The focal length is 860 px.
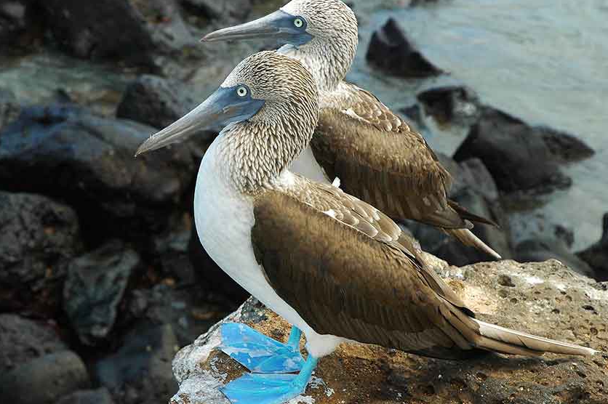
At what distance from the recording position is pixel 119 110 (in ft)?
38.6

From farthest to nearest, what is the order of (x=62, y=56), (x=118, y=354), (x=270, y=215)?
1. (x=62, y=56)
2. (x=118, y=354)
3. (x=270, y=215)

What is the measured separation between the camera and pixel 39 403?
7.31 m

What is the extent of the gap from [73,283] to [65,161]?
4.46ft

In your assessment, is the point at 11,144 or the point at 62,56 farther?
the point at 62,56

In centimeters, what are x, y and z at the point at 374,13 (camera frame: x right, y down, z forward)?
(153, -407, 1847)

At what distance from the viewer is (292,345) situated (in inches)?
195

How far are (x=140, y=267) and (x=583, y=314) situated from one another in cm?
555

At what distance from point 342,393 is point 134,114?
7.75 m

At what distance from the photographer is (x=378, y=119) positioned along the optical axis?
5549 mm

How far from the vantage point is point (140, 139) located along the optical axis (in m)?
9.64

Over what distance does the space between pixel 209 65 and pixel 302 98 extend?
11.6 meters

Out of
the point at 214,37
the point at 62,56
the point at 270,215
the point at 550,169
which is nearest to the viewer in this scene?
the point at 270,215

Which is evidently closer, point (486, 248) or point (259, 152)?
point (259, 152)

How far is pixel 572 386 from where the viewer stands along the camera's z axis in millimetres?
4448

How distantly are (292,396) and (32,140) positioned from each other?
6180 mm

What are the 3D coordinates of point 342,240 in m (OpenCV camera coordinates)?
(0.19, 0.19, 4.15)

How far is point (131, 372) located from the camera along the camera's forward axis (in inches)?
300

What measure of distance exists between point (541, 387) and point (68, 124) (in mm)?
6727

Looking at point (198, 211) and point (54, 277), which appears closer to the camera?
point (198, 211)

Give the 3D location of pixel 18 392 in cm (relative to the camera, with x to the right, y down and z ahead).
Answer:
(-243, 162, 727)

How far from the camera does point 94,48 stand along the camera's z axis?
603 inches

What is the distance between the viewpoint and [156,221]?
9853mm
